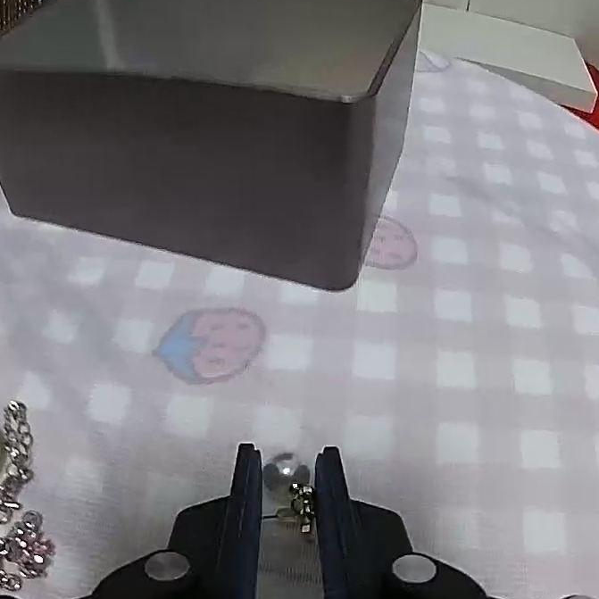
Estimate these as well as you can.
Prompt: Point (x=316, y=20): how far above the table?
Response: Approximately 50mm

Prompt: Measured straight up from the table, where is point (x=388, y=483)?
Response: Approximately 0mm

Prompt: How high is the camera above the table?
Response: Approximately 132mm

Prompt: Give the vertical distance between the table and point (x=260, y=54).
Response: Approximately 31mm

